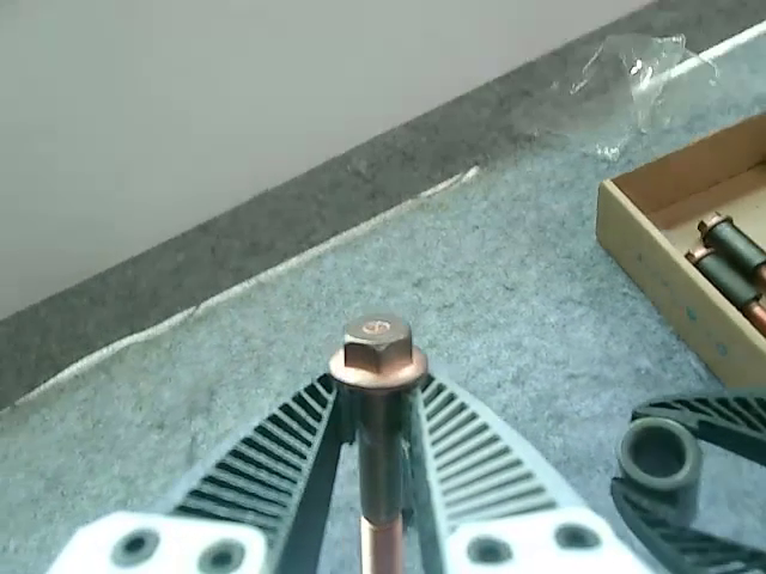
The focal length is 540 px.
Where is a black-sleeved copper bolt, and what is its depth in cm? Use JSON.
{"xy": [722, 236], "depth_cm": 32.3}
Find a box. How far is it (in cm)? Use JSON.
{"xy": [652, 206], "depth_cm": 35.9}
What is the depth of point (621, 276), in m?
0.34
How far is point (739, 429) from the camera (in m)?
0.13
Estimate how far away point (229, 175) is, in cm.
47.0
